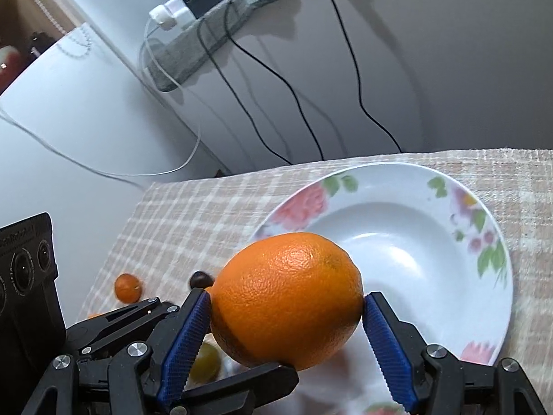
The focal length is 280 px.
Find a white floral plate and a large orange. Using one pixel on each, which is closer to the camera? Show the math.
White floral plate: at (422, 241), depth ~ 15.5 cm
Large orange: at (287, 298), depth ~ 9.9 cm
Compare the depths: 9.9 < 15.5
Closer to the camera: large orange
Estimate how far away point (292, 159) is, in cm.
56.8
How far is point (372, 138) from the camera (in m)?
0.43
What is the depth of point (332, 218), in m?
0.20
